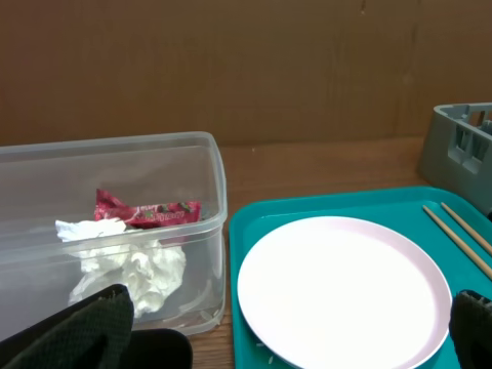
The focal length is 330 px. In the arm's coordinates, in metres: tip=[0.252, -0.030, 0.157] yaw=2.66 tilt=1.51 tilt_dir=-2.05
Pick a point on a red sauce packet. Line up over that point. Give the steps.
Red sauce packet: at (145, 216)
Where the gripper would land: below the image
Offset right in the image ≈ -0.149 m
Offset up in the image ≈ 0.214 m
Image right, in the arm's axes = (cos(yaw), sin(yaw)) = (cos(2.66), sin(2.66)) = (-0.886, 0.463)
Image up, in the arm's axes = (-sin(yaw), cos(yaw)) = (-0.463, -0.886)
Move = offset right × image right + offset up × image up = -0.149 × (-0.886, 0.463) + 0.214 × (-0.463, -0.886) = (0.033, -0.259) m
Goal = tip + move = (0.252, -0.030) + (0.033, -0.259) = (0.285, -0.289) m
Length of the move = √(0.033² + (-0.259)²) = 0.261 m
Already lined up (within 0.02 m)? 0.261 ≥ 0.02, so no
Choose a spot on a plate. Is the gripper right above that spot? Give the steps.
Plate: at (345, 295)
Where the gripper would land: below the image
Offset right in the image ≈ 0.053 m
Offset up in the image ≈ 0.147 m
Image right, in the arm's axes = (cos(yaw), sin(yaw)) = (cos(2.66), sin(2.66)) = (-0.886, 0.463)
Image up, in the arm's axes = (-sin(yaw), cos(yaw)) = (-0.463, -0.886)
Move = offset right × image right + offset up × image up = 0.053 × (-0.886, 0.463) + 0.147 × (-0.463, -0.886) = (-0.115, -0.106) m
Goal = tip + move = (0.252, -0.030) + (-0.115, -0.106) = (0.137, -0.136) m
Length of the move = √((-0.115)² + (-0.106)²) = 0.156 m
Lined up (within 0.02 m)? 0.156 ≥ 0.02, so no
